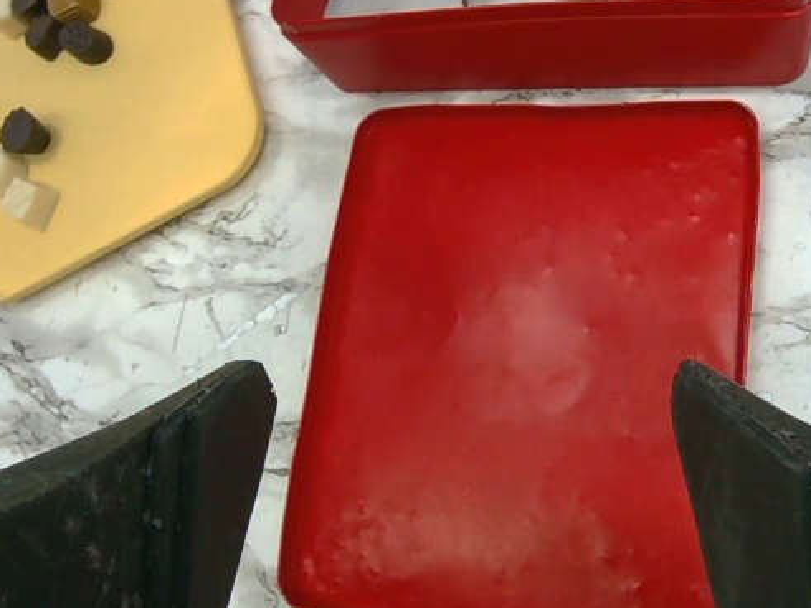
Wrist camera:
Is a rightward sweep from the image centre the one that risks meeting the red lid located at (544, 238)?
yes
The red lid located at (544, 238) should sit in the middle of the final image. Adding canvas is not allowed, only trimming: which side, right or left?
left
